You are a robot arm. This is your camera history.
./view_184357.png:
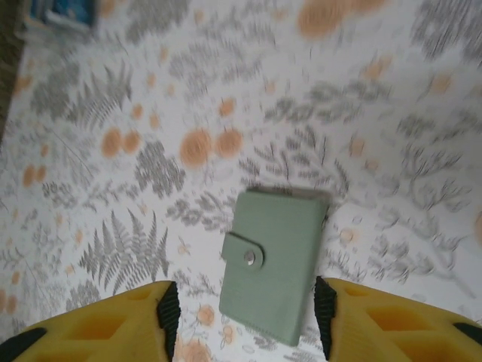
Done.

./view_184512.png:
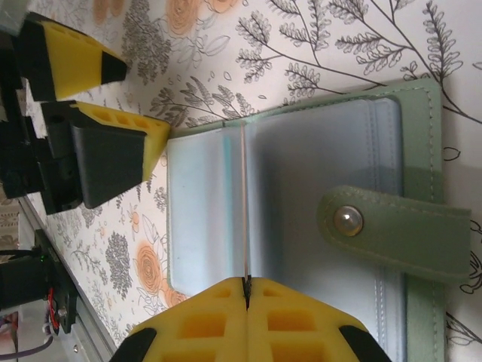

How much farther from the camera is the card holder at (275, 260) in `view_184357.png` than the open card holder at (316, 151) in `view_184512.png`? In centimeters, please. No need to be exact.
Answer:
10 cm
